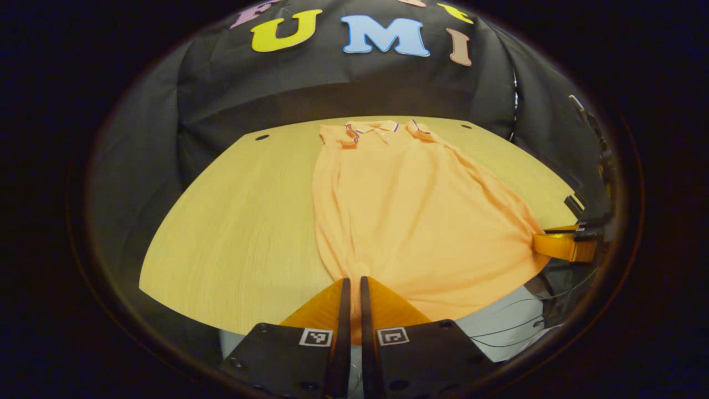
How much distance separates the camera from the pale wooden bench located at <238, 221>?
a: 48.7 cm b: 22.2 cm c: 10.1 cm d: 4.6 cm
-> b
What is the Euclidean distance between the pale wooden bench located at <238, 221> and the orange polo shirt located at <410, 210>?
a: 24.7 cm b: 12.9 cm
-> a
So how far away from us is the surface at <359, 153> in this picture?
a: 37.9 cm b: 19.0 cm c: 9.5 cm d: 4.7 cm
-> a
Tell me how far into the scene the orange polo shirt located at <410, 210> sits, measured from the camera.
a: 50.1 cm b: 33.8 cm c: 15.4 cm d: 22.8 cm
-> d
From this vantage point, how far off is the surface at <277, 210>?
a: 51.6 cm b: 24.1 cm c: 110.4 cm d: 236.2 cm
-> b
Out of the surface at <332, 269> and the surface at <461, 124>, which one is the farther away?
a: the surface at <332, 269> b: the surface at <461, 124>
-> b
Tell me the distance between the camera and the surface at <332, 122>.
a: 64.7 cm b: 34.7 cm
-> a
